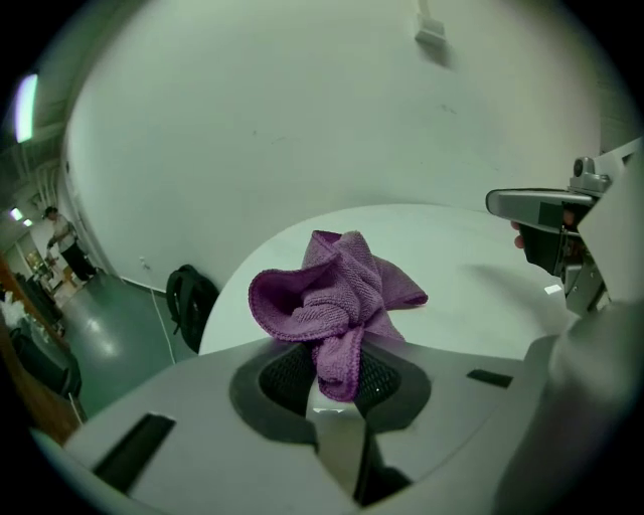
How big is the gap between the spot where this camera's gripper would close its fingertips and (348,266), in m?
0.047

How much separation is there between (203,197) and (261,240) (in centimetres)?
29.2

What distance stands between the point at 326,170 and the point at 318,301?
432mm

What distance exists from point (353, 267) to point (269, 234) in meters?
0.507

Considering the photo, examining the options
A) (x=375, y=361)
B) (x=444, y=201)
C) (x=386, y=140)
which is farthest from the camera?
(x=444, y=201)

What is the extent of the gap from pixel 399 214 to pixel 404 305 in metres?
0.272

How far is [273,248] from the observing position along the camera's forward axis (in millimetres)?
223

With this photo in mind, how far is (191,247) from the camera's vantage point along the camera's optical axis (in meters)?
0.622

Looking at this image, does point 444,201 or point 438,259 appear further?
point 444,201

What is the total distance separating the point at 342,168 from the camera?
411 mm

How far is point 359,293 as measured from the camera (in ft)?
0.344

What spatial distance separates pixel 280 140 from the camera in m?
0.372

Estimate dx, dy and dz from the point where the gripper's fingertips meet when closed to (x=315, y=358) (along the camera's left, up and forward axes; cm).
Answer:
(1.3, -1.1, -2.5)

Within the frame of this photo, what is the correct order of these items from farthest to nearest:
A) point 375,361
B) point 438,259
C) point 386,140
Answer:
point 386,140 > point 438,259 > point 375,361

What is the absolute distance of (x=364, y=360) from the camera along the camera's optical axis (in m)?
0.071

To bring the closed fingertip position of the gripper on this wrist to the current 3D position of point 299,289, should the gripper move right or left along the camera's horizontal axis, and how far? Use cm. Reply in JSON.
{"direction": "left", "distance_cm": 2.5}

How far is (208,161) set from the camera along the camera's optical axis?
1.322 ft

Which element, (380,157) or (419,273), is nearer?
(419,273)

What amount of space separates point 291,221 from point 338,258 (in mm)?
447

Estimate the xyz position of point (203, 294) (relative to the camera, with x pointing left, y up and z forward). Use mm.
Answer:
(641, -204, 677)

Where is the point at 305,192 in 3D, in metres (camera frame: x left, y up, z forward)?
(0.058, 0.204, 0.460)

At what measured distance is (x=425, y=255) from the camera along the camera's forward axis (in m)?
0.204

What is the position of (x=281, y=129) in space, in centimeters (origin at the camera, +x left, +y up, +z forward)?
(12.2, 36.7, 35.3)

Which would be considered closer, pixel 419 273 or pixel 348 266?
pixel 348 266

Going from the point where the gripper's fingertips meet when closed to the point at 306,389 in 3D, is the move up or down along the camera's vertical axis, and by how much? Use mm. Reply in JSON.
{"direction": "down", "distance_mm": 39}

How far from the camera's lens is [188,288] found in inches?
24.18

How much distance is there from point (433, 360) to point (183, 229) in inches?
35.37
